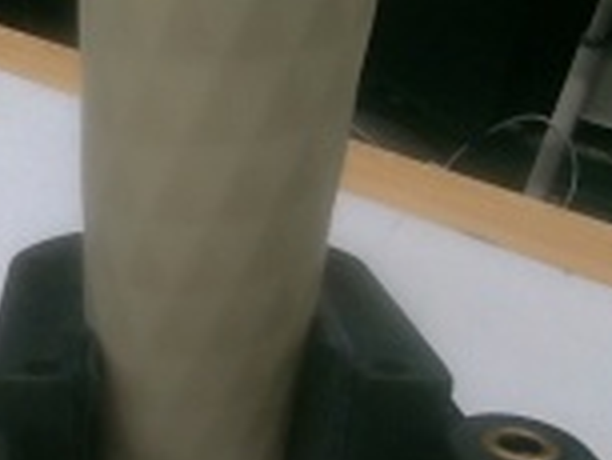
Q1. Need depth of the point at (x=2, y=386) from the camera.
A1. Around 7.1 centimetres.

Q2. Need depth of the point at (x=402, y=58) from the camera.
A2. Around 200.6 centimetres.

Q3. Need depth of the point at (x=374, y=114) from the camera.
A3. Around 210.8 centimetres.

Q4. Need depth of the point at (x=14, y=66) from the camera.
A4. Around 60.7 centimetres.

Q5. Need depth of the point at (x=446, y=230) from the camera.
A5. Around 46.4 centimetres.

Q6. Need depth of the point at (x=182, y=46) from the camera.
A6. Around 6.5 centimetres.

